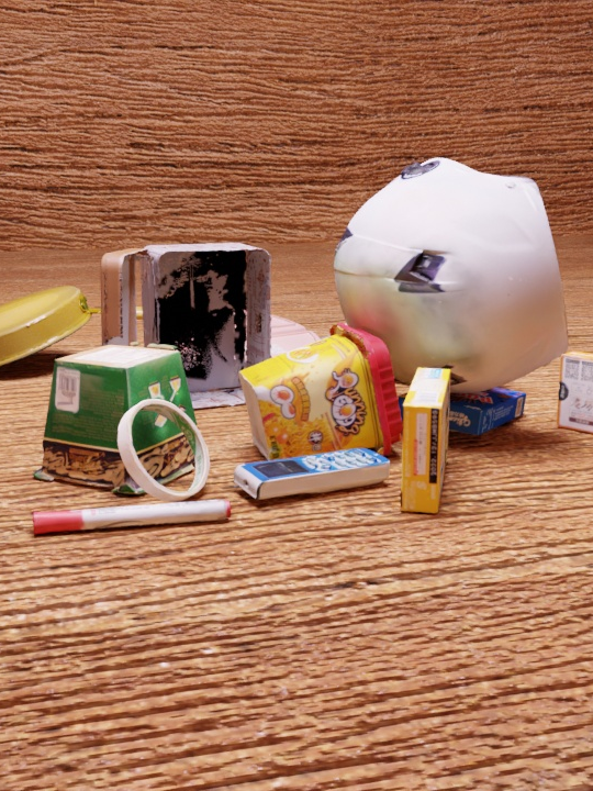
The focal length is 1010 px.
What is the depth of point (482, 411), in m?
1.00
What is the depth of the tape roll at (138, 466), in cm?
80.7
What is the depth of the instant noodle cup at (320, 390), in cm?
92.5
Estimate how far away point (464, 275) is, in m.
0.90
